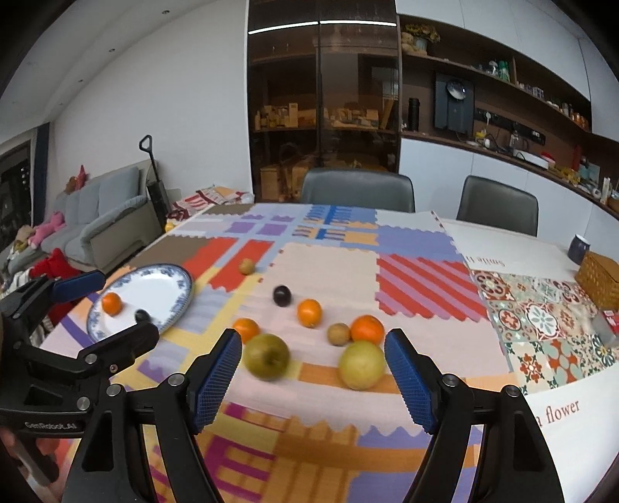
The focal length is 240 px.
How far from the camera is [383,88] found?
0.973 m

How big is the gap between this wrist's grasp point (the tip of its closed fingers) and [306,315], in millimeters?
161

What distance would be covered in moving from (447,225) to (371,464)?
62.1 cm

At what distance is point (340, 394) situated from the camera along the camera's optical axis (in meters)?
0.217

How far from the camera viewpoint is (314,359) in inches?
10.13

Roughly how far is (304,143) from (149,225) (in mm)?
1607

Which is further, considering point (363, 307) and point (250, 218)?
point (250, 218)

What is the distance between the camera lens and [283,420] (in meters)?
0.192

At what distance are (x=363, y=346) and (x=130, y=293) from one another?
1.324 feet

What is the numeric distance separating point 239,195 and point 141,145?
3.271 feet

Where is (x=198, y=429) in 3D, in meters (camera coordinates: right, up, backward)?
(-0.037, -0.053, -0.057)

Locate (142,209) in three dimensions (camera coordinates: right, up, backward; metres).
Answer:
(-1.510, 0.509, -1.670)

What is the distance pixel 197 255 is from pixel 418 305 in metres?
0.432

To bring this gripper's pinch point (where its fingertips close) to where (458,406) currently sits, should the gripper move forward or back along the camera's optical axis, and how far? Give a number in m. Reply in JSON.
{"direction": "back", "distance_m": 0.072}

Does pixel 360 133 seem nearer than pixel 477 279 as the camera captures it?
No

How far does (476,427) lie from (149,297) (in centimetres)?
49.5

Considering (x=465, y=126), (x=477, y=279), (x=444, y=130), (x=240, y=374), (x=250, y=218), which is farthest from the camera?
(x=444, y=130)

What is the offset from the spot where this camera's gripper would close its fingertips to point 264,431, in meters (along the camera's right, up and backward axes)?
(-0.047, -0.118, -0.052)

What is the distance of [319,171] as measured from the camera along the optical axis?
0.732 m

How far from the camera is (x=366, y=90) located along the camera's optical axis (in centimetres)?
104.1

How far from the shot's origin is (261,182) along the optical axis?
4.603 feet

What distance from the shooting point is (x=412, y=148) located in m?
0.969

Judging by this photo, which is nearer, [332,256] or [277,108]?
[332,256]

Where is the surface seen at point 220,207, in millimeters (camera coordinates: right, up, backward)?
(-306, 193, -725)

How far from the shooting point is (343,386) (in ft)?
0.739

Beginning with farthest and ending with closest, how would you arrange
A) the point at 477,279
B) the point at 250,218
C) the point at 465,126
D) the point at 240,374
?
1. the point at 465,126
2. the point at 250,218
3. the point at 477,279
4. the point at 240,374

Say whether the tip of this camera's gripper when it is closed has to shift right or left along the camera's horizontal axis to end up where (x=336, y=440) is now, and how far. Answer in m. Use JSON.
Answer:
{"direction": "right", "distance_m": 0.020}
